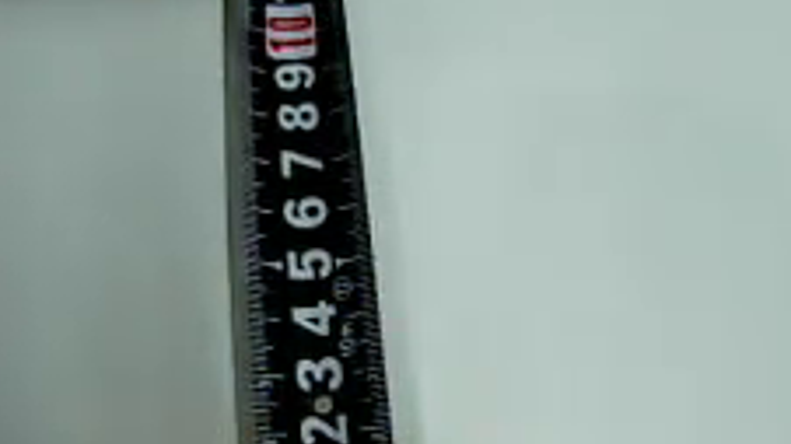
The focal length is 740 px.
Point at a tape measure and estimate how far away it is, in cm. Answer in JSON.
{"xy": [316, 393], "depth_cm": 11.3}
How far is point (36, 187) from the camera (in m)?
0.152
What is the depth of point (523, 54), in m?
0.162
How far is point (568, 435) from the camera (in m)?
0.128
